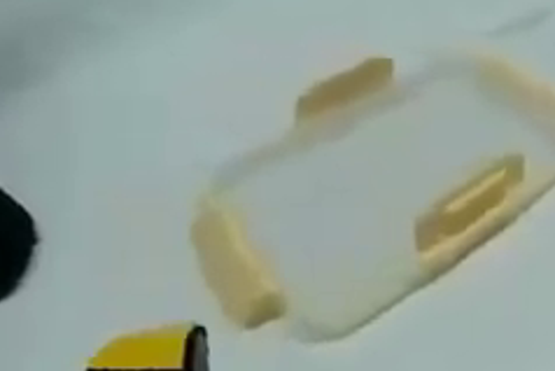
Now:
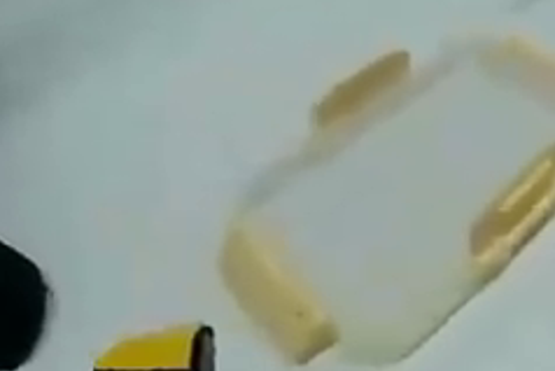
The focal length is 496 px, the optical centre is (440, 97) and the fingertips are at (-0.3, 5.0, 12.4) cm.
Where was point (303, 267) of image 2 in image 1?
[264, 247]
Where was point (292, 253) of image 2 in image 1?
[257, 233]
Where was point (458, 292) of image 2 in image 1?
[401, 285]
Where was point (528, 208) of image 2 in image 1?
[478, 214]
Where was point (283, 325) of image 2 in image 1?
[237, 295]
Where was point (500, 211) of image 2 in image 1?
[445, 212]
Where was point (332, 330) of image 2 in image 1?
[279, 303]
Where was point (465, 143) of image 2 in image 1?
[435, 149]
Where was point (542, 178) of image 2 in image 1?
[493, 187]
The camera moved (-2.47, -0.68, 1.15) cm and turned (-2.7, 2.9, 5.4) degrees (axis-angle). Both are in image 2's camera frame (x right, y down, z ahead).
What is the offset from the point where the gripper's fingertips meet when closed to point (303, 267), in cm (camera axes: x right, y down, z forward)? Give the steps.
Match in image 1: (264, 247)
Lens distortion: too large to triangulate
Estimated depth ≈ 19.2 cm
Right of the camera ≈ -5.7 cm
Down from the camera ≈ 7.1 cm
From the fingertips = (right, down, depth) - fingertips = (-5.7, 7.1, 19.2) - (-0.3, 5.0, 12.4) = (-5.4, 2.1, 6.8) cm
Would the fingertips close on that exact spot? no
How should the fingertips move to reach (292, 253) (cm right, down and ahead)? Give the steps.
Match in image 1: (257, 233)
Lens distortion: too large to triangulate
Estimated depth ≈ 19.7 cm
Right of the camera ≈ -6.3 cm
Down from the camera ≈ 6.6 cm
From the fingertips = (right, down, depth) - fingertips = (-6.3, 6.6, 19.7) - (-0.3, 5.0, 12.4) = (-6.0, 1.6, 7.3) cm
Would the fingertips close on that exact spot? no
